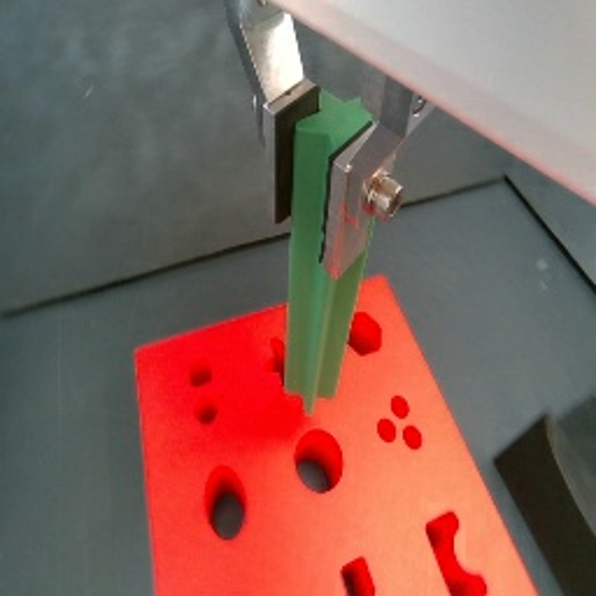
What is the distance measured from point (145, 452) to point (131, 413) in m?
0.074

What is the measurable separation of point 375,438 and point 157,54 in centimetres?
33.7

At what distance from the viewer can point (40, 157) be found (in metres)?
0.337

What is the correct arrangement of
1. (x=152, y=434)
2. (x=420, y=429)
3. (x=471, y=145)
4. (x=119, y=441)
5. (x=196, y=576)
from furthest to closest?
(x=471, y=145) > (x=119, y=441) > (x=420, y=429) > (x=152, y=434) > (x=196, y=576)

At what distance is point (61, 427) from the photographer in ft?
1.008

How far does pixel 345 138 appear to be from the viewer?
128 mm

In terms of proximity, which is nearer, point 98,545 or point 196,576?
point 196,576

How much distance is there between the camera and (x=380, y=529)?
247mm

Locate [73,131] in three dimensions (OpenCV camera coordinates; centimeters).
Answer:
(-20.7, -12.0, 34.3)

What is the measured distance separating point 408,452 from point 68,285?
13.30 inches

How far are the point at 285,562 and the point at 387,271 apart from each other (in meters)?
0.273

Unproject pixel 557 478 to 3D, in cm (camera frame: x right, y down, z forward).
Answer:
(19.9, 10.0, 27.0)

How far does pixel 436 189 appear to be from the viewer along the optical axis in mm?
494

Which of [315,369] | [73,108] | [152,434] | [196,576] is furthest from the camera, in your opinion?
[73,108]

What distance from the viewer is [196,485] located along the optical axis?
24.9cm

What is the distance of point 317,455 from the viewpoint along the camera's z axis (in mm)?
295

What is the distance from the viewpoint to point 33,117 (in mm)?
330

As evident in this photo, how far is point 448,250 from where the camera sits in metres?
0.452

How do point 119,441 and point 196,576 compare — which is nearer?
point 196,576

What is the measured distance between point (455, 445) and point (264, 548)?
15.5cm

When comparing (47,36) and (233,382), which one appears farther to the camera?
(47,36)

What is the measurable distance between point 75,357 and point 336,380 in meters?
0.259

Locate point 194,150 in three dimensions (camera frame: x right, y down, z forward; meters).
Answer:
(-0.102, -0.119, 0.382)
